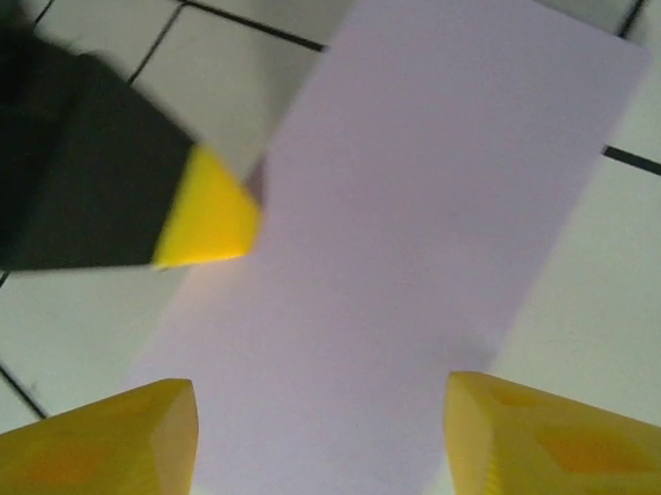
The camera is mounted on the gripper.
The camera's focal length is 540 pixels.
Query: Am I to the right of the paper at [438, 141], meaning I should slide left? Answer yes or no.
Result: No
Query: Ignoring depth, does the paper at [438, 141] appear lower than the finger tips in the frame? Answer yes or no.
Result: No
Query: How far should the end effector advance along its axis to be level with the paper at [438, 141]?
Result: 4.9 in
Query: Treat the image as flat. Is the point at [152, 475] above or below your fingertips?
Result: Below
